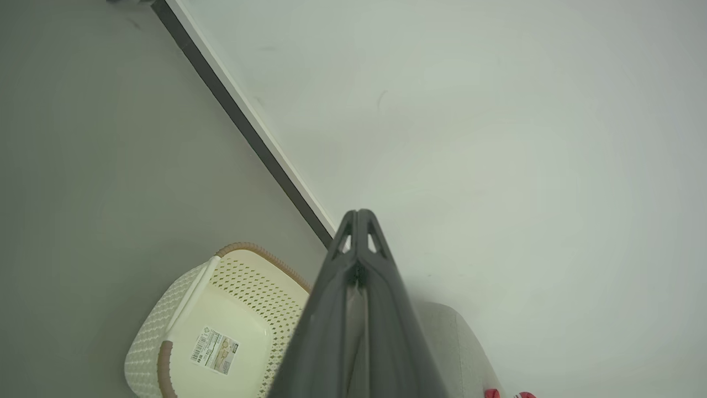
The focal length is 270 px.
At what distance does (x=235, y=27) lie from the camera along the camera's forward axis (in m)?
0.53

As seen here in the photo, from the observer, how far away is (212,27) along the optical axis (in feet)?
1.75
